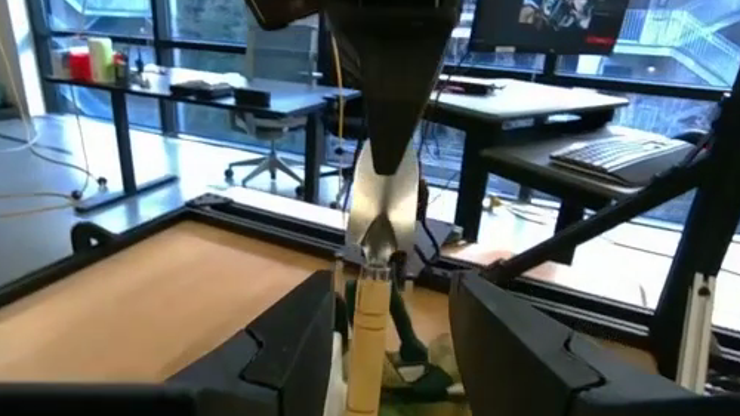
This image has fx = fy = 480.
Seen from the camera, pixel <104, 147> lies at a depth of 3.8 m.
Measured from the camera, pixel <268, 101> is 2.1 m away.
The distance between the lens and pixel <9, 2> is 4.0 m.
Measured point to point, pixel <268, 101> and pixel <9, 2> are 3.5 m apart.
